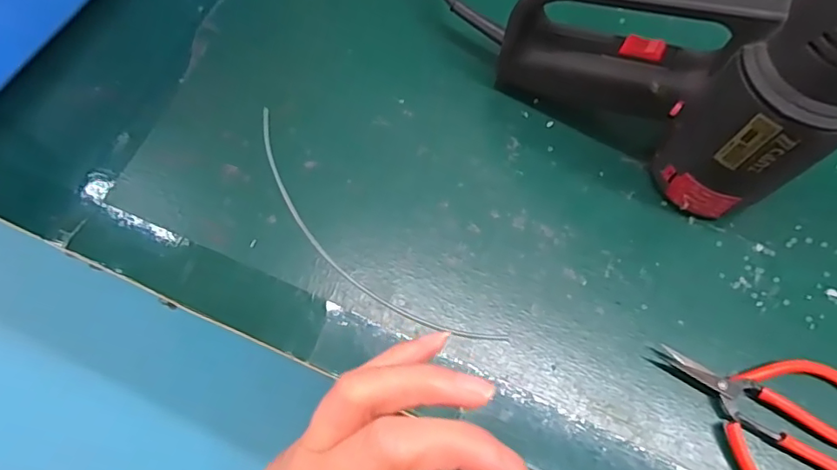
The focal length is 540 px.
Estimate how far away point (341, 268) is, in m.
0.331
